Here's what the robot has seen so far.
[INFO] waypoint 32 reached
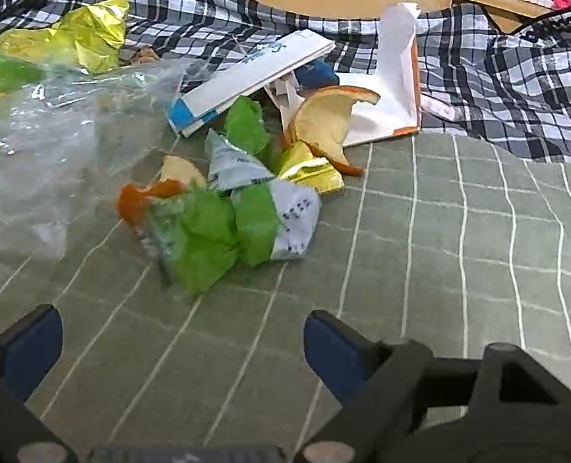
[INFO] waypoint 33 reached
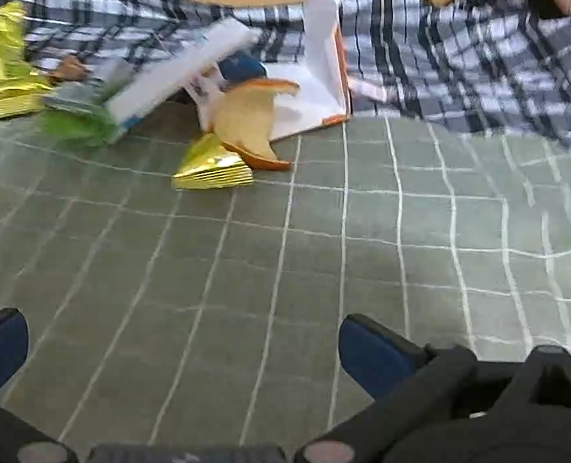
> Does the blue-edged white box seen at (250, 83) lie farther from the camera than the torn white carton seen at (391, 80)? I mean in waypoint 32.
No.
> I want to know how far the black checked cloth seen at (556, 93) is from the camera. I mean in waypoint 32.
Approximately 44.8cm.
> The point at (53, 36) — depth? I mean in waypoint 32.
Approximately 35.0cm.
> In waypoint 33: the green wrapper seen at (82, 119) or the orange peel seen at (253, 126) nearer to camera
The green wrapper.
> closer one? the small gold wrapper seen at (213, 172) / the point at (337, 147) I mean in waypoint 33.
The small gold wrapper seen at (213, 172).
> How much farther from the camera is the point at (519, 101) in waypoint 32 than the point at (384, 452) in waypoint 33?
35.8cm.
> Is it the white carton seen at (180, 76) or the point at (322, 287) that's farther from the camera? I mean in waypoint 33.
The white carton seen at (180, 76).
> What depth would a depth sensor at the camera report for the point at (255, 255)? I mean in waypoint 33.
Approximately 23.0cm.
